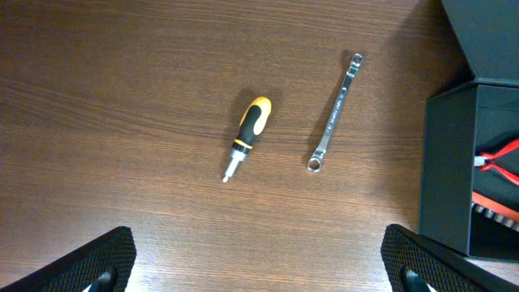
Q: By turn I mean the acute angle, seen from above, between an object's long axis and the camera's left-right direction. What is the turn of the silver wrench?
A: 68°
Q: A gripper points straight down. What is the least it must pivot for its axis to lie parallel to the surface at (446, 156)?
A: 3°
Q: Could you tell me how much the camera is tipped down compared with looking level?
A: 86°
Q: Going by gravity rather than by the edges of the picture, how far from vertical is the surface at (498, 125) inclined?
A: 89°
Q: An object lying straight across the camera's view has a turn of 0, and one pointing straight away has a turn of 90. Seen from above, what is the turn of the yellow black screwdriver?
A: 63°
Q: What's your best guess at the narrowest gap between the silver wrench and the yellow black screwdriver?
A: 7.1 cm
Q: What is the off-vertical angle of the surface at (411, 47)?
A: 90°
